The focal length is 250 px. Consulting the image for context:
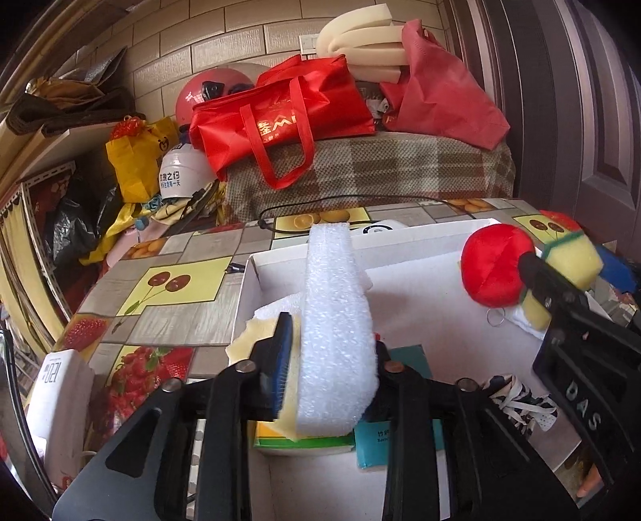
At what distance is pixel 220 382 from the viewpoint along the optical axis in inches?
2.64

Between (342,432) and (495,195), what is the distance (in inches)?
25.01

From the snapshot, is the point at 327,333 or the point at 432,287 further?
the point at 432,287

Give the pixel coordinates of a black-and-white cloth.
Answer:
[517, 401]

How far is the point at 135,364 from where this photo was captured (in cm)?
17.5

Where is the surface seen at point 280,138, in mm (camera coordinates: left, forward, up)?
(73, 437, 243)

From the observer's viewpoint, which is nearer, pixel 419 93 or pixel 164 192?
pixel 419 93

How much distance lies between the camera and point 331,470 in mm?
101

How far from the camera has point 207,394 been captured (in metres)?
0.067

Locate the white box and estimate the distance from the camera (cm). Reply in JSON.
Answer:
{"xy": [248, 289], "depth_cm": 20.5}

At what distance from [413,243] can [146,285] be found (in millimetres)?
352

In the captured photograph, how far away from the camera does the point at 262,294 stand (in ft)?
0.759

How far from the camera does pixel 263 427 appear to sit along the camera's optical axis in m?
0.103

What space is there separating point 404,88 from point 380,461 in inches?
27.84

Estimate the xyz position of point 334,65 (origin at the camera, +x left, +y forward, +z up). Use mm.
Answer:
(-35, 399, 414)

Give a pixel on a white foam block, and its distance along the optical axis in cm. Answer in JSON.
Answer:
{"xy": [337, 321], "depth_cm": 8.5}

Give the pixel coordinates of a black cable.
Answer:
(360, 195)

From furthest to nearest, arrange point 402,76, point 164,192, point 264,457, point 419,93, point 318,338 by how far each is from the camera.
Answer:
1. point 164,192
2. point 402,76
3. point 419,93
4. point 264,457
5. point 318,338

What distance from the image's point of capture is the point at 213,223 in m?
0.593

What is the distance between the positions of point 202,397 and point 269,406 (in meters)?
0.023

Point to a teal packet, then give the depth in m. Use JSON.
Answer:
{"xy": [372, 445], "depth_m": 0.091}

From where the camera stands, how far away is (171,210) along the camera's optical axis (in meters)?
0.567
